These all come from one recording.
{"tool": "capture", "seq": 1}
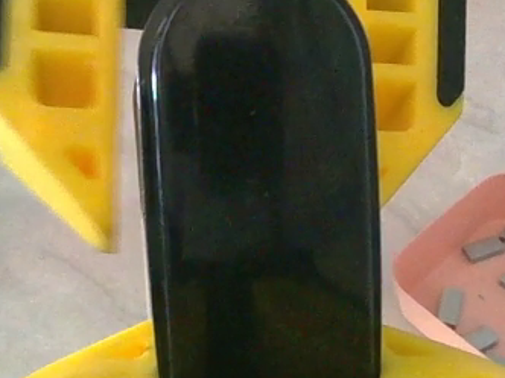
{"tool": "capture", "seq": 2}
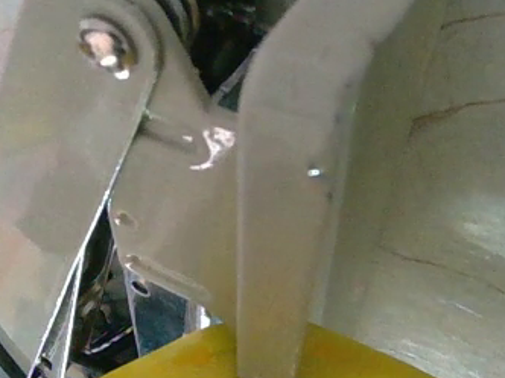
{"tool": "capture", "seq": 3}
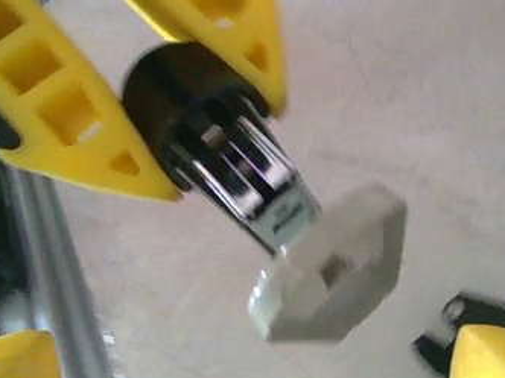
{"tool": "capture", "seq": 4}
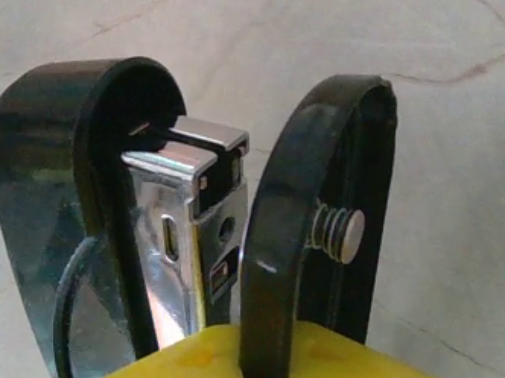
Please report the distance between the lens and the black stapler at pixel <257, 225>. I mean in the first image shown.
68 mm.

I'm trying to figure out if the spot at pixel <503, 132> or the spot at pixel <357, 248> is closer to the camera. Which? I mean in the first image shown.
The spot at pixel <357, 248>.

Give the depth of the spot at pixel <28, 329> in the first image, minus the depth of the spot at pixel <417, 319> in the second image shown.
345 mm.

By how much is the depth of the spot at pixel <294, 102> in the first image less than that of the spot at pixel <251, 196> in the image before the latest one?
55 mm.

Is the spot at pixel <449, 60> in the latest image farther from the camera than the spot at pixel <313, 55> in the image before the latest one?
No.

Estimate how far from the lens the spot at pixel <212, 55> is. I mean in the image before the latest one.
124 mm.

